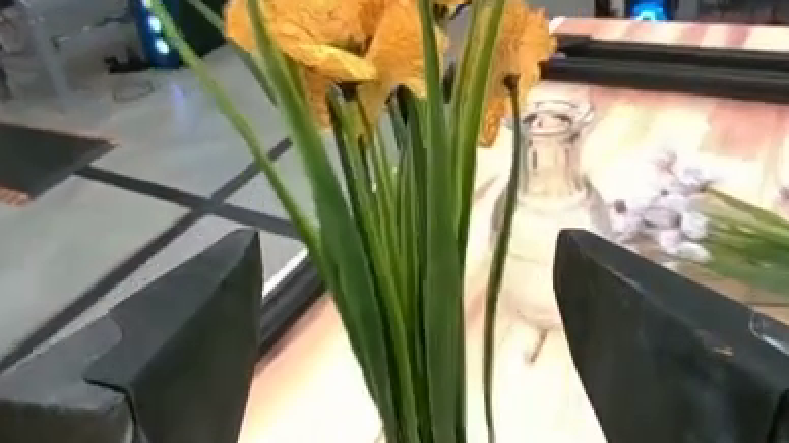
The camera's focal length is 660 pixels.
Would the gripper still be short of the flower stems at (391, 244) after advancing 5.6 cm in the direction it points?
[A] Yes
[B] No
B

